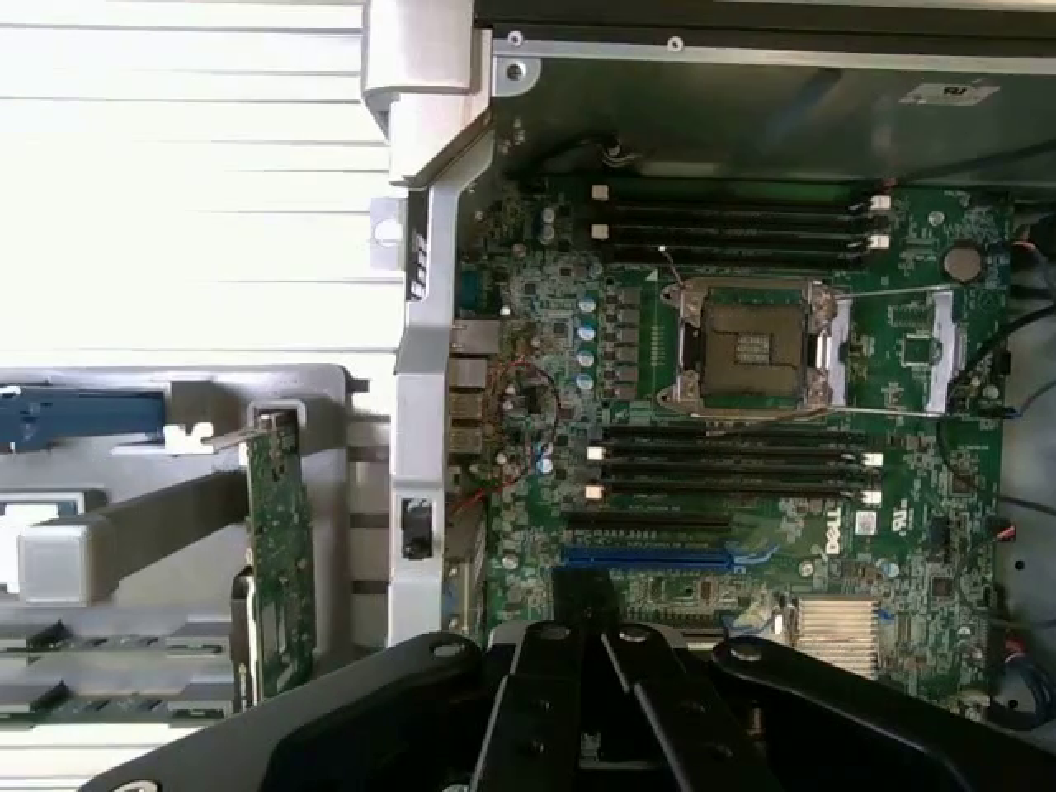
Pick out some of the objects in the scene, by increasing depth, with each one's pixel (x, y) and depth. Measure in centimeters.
blue plastic part: [32, 418]; 24.3 cm
green circuit board card: [279, 515]; 32.1 cm
green motherboard: [738, 405]; 36.0 cm
silver heatsink: [843, 632]; 36.3 cm
blue plastic part: [575, 556]; 36.4 cm

